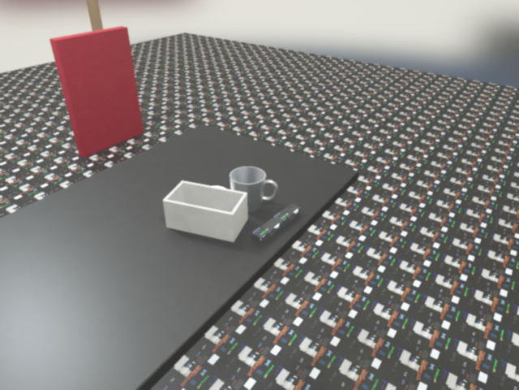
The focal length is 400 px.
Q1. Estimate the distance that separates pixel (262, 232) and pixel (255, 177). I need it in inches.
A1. about 7.0 inches

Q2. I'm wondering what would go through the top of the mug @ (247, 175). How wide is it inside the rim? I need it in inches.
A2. about 3.2 inches

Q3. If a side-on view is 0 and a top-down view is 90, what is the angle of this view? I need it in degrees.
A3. about 32°

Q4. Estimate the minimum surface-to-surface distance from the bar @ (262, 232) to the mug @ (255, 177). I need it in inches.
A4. about 1.5 inches

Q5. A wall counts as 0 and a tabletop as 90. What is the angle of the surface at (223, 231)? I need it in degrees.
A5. about 0°

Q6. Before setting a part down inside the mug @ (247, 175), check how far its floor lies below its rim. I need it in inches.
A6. about 3.1 inches

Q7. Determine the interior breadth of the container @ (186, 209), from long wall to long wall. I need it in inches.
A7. about 3.1 inches

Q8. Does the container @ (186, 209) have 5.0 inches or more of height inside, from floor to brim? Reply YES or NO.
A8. NO

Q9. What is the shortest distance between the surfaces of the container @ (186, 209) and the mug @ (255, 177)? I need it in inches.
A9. about 0.7 inches

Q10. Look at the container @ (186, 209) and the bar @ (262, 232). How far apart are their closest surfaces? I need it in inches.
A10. about 1.4 inches

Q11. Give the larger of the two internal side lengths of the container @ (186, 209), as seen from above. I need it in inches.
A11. about 6.1 inches

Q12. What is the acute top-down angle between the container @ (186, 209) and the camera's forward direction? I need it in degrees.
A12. about 72°

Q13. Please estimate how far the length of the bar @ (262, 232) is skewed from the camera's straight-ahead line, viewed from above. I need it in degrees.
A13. about 38°

